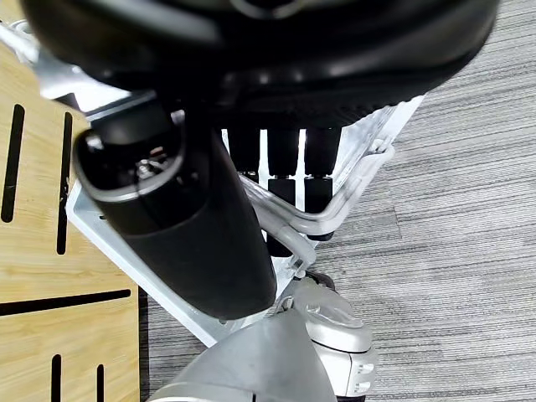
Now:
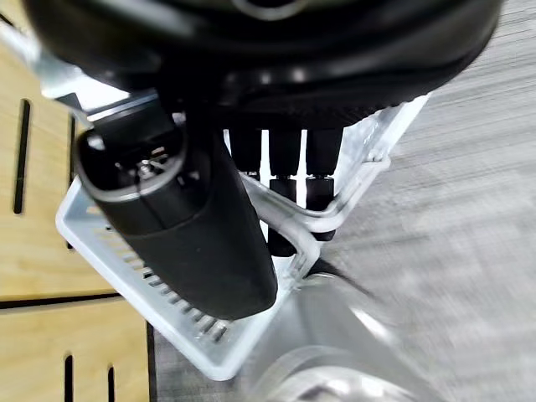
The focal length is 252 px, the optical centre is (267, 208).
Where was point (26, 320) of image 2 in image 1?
[14, 323]
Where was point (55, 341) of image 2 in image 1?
[43, 342]
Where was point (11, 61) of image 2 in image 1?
[2, 68]
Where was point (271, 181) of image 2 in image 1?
on the gripper
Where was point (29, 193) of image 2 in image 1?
[19, 200]
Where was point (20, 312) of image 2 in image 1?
[8, 316]
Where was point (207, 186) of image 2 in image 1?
on the gripper
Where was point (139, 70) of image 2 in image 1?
on the gripper
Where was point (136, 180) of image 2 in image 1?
on the gripper
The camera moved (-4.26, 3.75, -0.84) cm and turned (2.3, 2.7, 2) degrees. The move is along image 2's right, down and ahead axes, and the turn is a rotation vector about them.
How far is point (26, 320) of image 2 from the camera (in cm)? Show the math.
In image 1: (14, 323)
Lens distortion: small
Without the rotation = (14, 323) rotated by (-2.3, -2.7, -2) degrees = (-12, 351)
Shift in x = -12 - 26 = -38 px
Pixels from centre = -12 - 267 = -279 px
Depth = (focal length * move right - pixels from centre * move ahead) / shift = (252 * (-4.26) - (-279) * (-0.84)) / (-38) = (-1073.52 - 234.36) / (-38) = -1307.88 / (-38) = 34.4 cm
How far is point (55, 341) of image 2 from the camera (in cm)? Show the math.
In image 1: (43, 342)
Lens distortion: small
Without the rotation = (43, 342) rotated by (-2.3, -2.7, -2) degrees = (20, 370)
Shift in x = 20 - 55 = -35 px
Pixels from centre = 20 - 267 = -247 px
Depth = (focal length * move right - pixels from centre * move ahead) / shift = (252 * (-4.26) - (-247) * (-0.84)) / (-35) = (-1073.52 - 207.48) / (-35) = -1281 / (-35) = 36.6 cm
